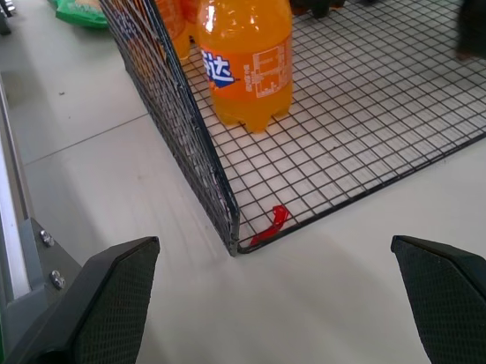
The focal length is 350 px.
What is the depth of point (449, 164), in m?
0.23
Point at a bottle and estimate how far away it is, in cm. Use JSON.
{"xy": [243, 34], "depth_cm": 20.6}
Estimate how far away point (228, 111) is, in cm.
25.2
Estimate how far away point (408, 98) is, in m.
0.27
